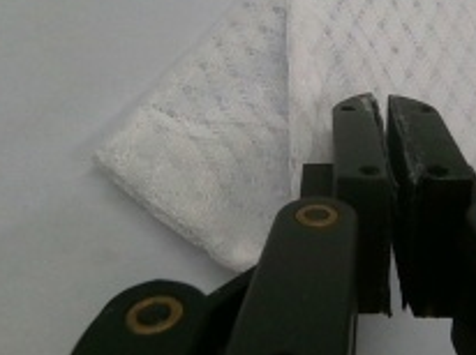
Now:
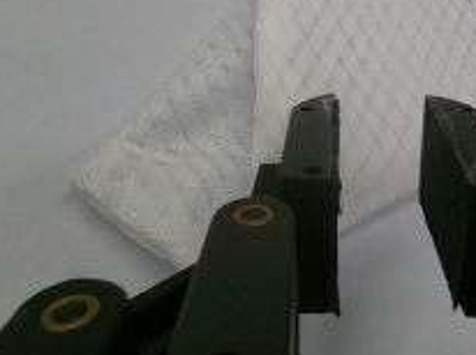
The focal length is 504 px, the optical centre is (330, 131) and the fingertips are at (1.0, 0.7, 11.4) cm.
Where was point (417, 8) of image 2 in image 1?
out of view
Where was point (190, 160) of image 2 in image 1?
[225, 132]
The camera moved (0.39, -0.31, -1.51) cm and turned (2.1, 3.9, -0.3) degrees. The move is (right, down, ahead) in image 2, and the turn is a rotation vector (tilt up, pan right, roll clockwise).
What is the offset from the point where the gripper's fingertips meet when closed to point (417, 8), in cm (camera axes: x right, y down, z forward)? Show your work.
Match in image 1: out of view, so can't triangulate
Depth ≈ 16.3 cm
Right of the camera = (x − centre x) × depth / focal length = (417 − 330) × 16.3 / 504 = 2.8 cm
Down from the camera = (y − centre y) × depth / focal length = (8 − 131) × 16.3 / 504 = -4.0 cm
From the fingertips = (right, down, depth) − fingertips = (2.8, -4.0, 16.3) − (1.0, 0.7, 11.4) = (1.8, -4.7, 4.9) cm
Is that point where the fingertips would close? no
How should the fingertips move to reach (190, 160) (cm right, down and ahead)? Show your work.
Match in image 1: (225, 132)
Lens distortion: small
With the camera's turn undone = (225, 132) rotated by (-2.1, -3.9, 0.3) degrees = (188, 150)
Parallax in y = 150 − 160 = -10 px
Pixels from centre = 150 − 131 = 19 px
Depth = (focal length × move down − pixels from centre × move ahead) / parallax = (504 × (-0.31) − 19 × (-1.51)) / (-10) = (-156.24 − (-28.69)) / (-10) = -127.55 / (-10) = 12.8 cm
Right of the camera = (x − centre x) × depth / focal length = (190 − 330) × 12.8 / 504 = -3.6 cm
Down from the camera = (y − centre y) × depth / focal length = (160 − 131) × 12.8 / 504 = 0.7 cm
From the fingertips = (right, down, depth) − fingertips = (-3.6, 0.7, 12.8) − (1.0, 0.7, 11.4) = (-4.6, 0.0, 1.4) cm
Is that point where the fingertips would close? maybe
